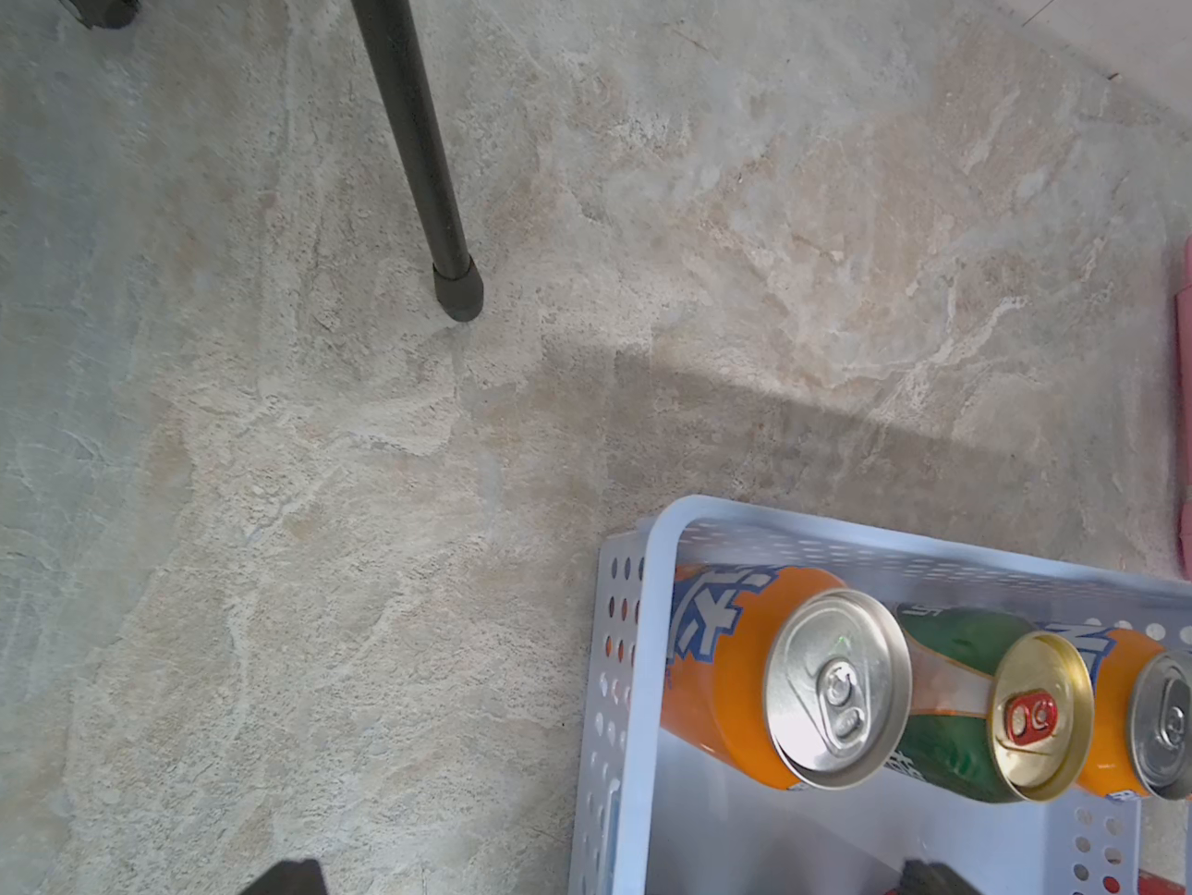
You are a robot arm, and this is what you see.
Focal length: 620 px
Query: To push the orange can @ (789, 653) away from the bright green can @ (999, 729), which side of the orange can @ (789, 653) does my hand go on, left or right, from the camera's view?
Result: Right
Query: Two claims: the orange can @ (789, 653) is to the left of the bright green can @ (999, 729), or the orange can @ (789, 653) is to the right of the bright green can @ (999, 729), from the camera's view. Which direction appears in the false claim: left or right?
Result: Right
